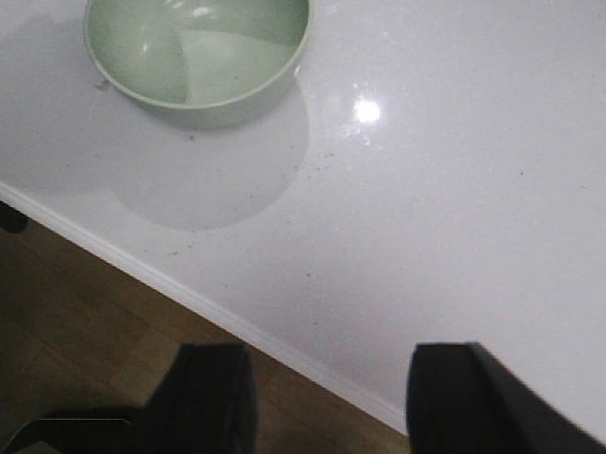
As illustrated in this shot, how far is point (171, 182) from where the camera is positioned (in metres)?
0.374

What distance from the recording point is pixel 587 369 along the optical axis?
1.053ft

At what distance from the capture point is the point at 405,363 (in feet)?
1.070

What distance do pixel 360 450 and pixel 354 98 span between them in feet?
2.663

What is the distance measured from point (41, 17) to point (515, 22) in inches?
13.03

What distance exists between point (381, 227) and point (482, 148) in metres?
0.085

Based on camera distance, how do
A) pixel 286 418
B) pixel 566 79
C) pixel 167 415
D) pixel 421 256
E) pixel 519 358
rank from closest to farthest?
pixel 167 415 → pixel 519 358 → pixel 421 256 → pixel 566 79 → pixel 286 418

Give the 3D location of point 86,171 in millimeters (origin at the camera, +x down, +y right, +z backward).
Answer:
(-35, -136, -380)

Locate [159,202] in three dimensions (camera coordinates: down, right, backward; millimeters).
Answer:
(-15, -88, -369)

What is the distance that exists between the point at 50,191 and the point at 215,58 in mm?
136

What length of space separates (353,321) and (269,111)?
0.148m

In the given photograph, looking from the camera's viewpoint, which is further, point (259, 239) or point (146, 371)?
point (146, 371)

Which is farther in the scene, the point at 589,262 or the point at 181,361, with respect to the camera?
the point at 589,262

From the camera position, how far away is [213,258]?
13.94 inches

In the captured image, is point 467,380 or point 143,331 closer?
point 467,380

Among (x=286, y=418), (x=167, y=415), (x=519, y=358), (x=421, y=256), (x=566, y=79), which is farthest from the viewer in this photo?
(x=286, y=418)

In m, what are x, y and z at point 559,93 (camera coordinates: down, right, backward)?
(-0.087, 0.167, -0.389)

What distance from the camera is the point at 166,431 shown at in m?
0.086

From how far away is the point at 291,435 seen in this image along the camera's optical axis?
1.062m

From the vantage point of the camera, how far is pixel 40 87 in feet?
1.330

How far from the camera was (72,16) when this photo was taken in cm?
42.8

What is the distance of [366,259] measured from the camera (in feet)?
1.149

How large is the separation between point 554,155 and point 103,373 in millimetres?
947
